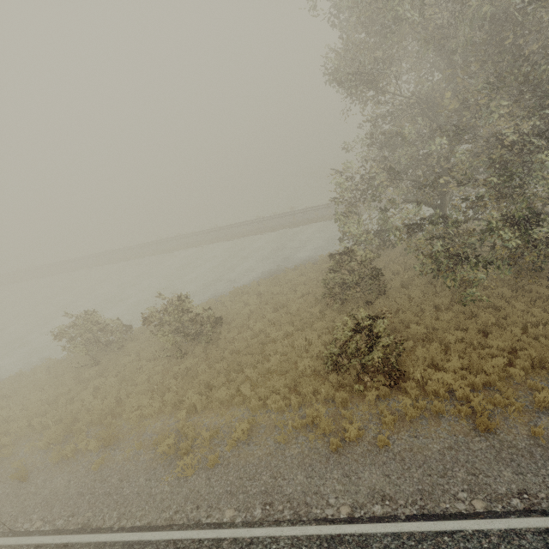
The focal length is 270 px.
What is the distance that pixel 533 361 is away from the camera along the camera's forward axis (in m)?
8.98

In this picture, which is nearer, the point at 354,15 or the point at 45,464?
the point at 354,15

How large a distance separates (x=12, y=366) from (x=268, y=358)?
17.8 metres

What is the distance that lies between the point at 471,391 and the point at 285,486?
6360 millimetres

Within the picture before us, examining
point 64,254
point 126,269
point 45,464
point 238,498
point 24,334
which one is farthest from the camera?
point 64,254

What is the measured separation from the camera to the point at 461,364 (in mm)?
9336

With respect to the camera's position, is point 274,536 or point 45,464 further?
point 45,464

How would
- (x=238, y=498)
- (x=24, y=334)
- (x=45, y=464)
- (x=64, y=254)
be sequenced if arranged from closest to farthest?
(x=238, y=498) → (x=45, y=464) → (x=24, y=334) → (x=64, y=254)

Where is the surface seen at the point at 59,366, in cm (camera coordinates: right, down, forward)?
(-1182, 507, 1509)

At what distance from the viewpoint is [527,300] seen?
11.4m

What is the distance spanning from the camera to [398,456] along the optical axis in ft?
24.3

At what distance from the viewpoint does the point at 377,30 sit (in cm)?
1048

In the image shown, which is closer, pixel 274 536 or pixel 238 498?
pixel 274 536

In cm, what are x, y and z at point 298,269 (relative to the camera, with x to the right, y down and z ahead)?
(175, -34, 1966)

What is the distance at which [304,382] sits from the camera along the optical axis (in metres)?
10.4

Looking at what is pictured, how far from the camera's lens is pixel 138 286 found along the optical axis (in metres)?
26.5

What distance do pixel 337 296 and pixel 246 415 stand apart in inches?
305

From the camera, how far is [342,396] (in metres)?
9.22

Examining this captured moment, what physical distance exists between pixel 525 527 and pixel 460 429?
7.46 feet

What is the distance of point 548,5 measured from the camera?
21.8 ft
